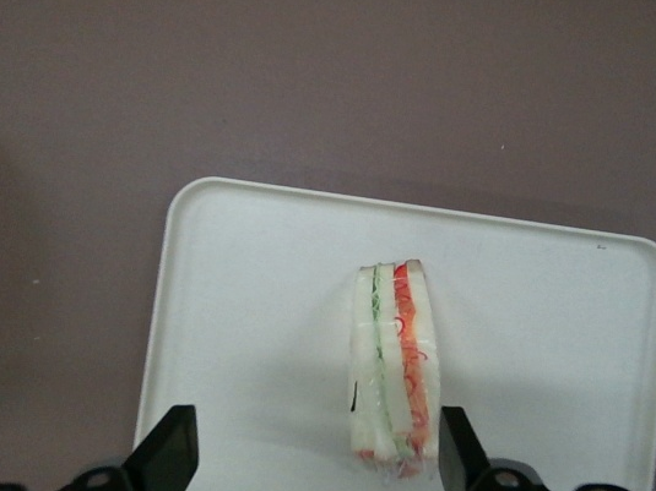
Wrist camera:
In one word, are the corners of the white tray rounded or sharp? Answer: Rounded
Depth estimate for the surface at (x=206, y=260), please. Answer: Roughly 35.7 centimetres from the viewpoint.
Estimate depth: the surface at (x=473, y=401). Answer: 33.4 centimetres, roughly.
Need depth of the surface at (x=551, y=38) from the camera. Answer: Maybe 35.3 centimetres.
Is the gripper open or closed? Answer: It is open.
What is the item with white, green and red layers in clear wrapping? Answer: A wrapped sandwich.
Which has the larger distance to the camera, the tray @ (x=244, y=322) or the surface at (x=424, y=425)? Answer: The tray @ (x=244, y=322) is deeper.
